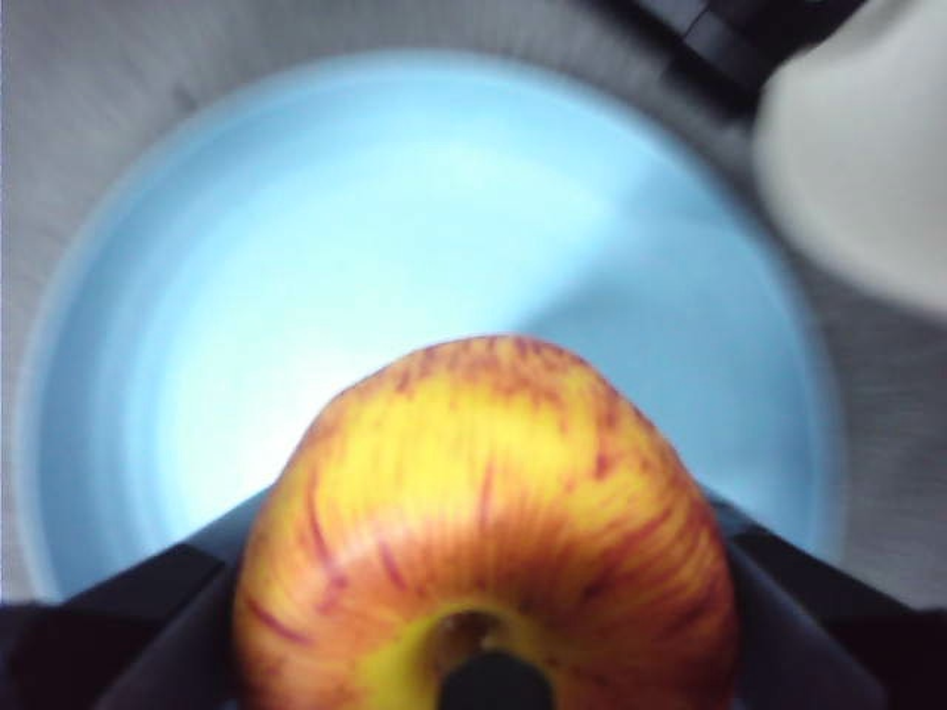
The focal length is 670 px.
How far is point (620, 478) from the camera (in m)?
0.084
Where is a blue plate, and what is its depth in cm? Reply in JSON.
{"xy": [341, 296], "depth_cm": 18.5}
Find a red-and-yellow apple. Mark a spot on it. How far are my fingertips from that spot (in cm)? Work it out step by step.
Where the fingertips would meet: at (484, 481), depth ≈ 13.4 cm
Red-and-yellow apple: at (489, 444), depth ≈ 8.2 cm
Forward = object depth − fingertip depth = 8.2 − 13.4 = -5.2 cm
Right of the fingertips ≈ 0.1 cm
Down from the fingertips ≈ -1.5 cm
Distance = √(forward² + right² + down²) = √((-5.2)² + 0.1² + (-1.5)²) = 5.4 cm
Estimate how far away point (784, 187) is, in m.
0.170
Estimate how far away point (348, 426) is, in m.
0.088
